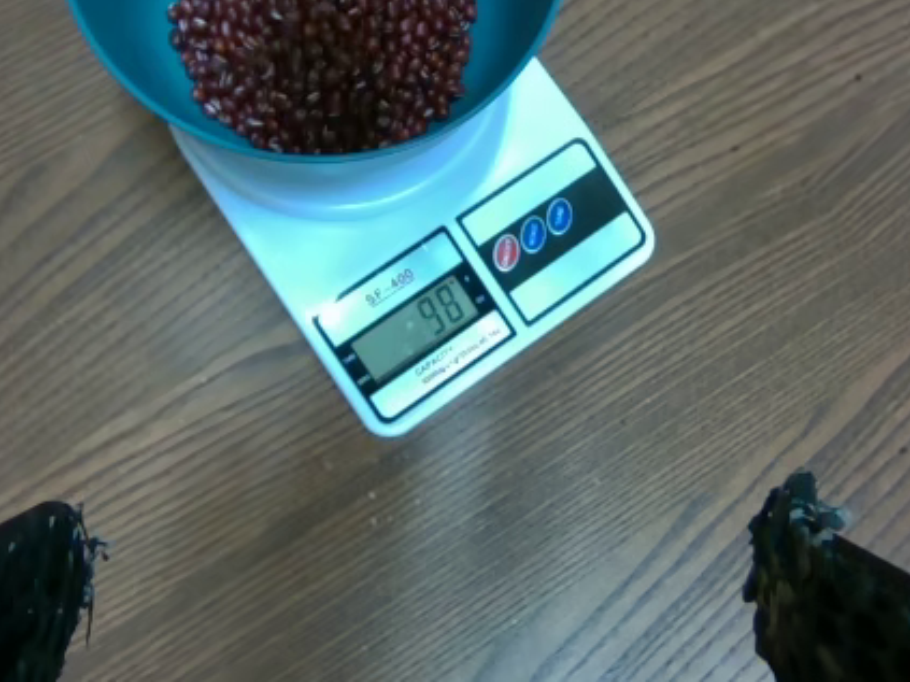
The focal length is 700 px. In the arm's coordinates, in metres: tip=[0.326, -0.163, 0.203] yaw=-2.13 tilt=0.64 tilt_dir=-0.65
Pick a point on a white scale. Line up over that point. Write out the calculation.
White scale: at (575, 123)
Where the gripper would land: (392, 462)
Error right in the image ≈ 0.077 m
Error up in the image ≈ 0.146 m
Image right, in the arm's axes = (cos(yaw), sin(yaw)) = (cos(-2.13), sin(-2.13)) = (-0.531, -0.848)
Image up, in the arm's axes = (-sin(yaw), cos(yaw)) = (0.848, -0.531)
Move = error right * image right + error up * image up = 0.077 * (-0.531, -0.848) + 0.146 * (0.848, -0.531) = (0.083, -0.143) m
New position = tip + move = (0.326, -0.163) + (0.083, -0.143) = (0.409, -0.306) m
Distance to move = sqrt(0.083^2 + (-0.143)^2) = 0.165 m
Lined up before moving (within 0.02 m)? 0.165 >= 0.02, so no
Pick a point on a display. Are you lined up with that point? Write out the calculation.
Display: at (424, 310)
Where the gripper would land: (392, 462)
Error right in the image ≈ 0.012 m
Error up in the image ≈ 0.063 m
Image right, in the arm's axes = (cos(yaw), sin(yaw)) = (cos(-2.13), sin(-2.13)) = (-0.531, -0.848)
Image up, in the arm's axes = (-sin(yaw), cos(yaw)) = (0.848, -0.531)
Move = error right * image right + error up * image up = 0.012 * (-0.531, -0.848) + 0.063 * (0.848, -0.531) = (0.047, -0.044) m
New position = tip + move = (0.326, -0.163) + (0.047, -0.044) = (0.373, -0.207) m
Distance to move = sqrt(0.047^2 + (-0.044)^2) = 0.064 m
Lined up (within 0.02 m)? 0.064 >= 0.02, so no
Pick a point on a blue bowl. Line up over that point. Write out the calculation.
Blue bowl: at (108, 16)
Where the gripper would land: (392, 462)
Error right in the image ≈ -0.099 m
Error up in the image ≈ 0.149 m
Image right, in the arm's axes = (cos(yaw), sin(yaw)) = (cos(-2.13), sin(-2.13)) = (-0.531, -0.848)
Image up, in the arm's axes = (-sin(yaw), cos(yaw)) = (0.848, -0.531)
Move = error right * image right + error up * image up = -0.099 * (-0.531, -0.848) + 0.149 * (0.848, -0.531) = (0.179, 0.005) m
New position = tip + move = (0.326, -0.163) + (0.179, 0.005) = (0.505, -0.158) m
Distance to move = sqrt(0.179^2 + 0.005^2) = 0.179 m
Lined up before moving (within 0.02 m)? 0.179 >= 0.02, so no
